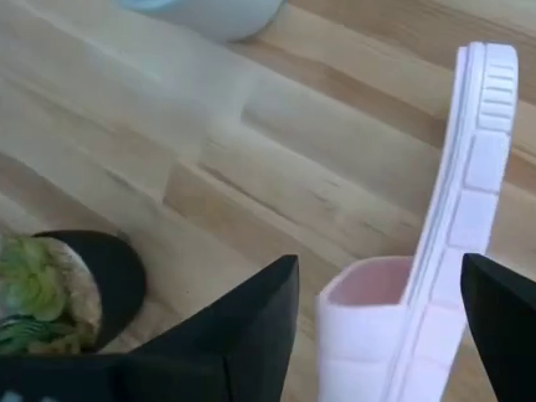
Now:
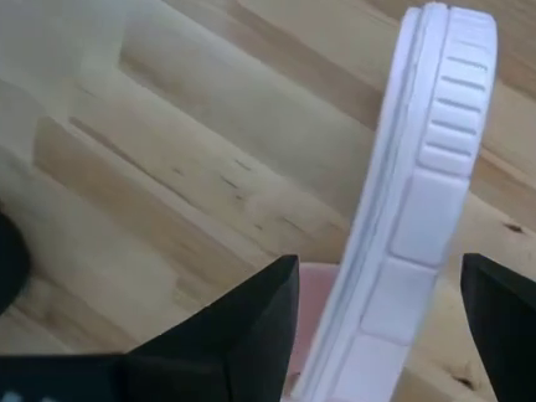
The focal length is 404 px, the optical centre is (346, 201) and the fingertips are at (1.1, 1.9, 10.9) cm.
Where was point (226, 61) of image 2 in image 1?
[322, 108]
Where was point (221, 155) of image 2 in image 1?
[316, 178]
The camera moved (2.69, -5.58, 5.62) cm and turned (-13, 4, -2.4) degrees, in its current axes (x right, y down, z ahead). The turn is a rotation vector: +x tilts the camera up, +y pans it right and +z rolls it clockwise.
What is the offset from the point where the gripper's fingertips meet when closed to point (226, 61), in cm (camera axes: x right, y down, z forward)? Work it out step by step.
In image 1: (322, 108)
Lens distortion: small
With the camera's turn undone = (322, 108) rotated by (13, -4, 2.4) degrees = (296, 2)
Shift in x = 296 - 226 = 70 px
Pixels from centre = 296 - 346 = -50 px
Depth = (focal length * move right - pixels from centre * move ahead) / shift = (404 * 2.69 - (-50) * 5.62) / 70 = (1086.76 - (-281)) / 70 = 1367.76 / 70 = 19.5 cm
Right of the camera = (x - centre x) * depth / focal length = (226 - 346) * 19.5 / 404 = -5.8 cm
Down from the camera = (y - centre y) * depth / focal length = (61 - 201) * 19.5 / 404 = -6.8 cm
From the fingertips = (right, down, depth) - fingertips = (-5.8, -6.8, 19.5) - (1.1, 1.9, 10.9) = (-6.9, -8.7, 8.6) cm
If I closed now, would that point be between the fingertips? no
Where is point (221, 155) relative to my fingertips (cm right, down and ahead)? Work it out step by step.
In image 1: (316, 178)
Lens distortion: small
With the camera's turn undone = (316, 178) rotated by (13, -4, 2.4) degrees = (289, 81)
Shift in y = 81 - 155 = -74 px
Pixels from centre = 81 - 201 = -120 px
Depth = (focal length * move down - pixels from centre * move ahead) / shift = (404 * (-5.58) - (-120) * 5.62) / (-74) = (-2254.32 - (-674.4)) / (-74) = -1579.92 / (-74) = 21.4 cm
Right of the camera = (x - centre x) * depth / focal length = (221 - 346) * 21.4 / 404 = -6.6 cm
Down from the camera = (y - centre y) * depth / focal length = (155 - 201) * 21.4 / 404 = -2.4 cm
From the fingertips = (right, down, depth) - fingertips = (-6.6, -2.4, 21.4) - (1.1, 1.9, 10.9) = (-7.7, -4.3, 10.5) cm
If I closed now, would that point be between the fingertips? no
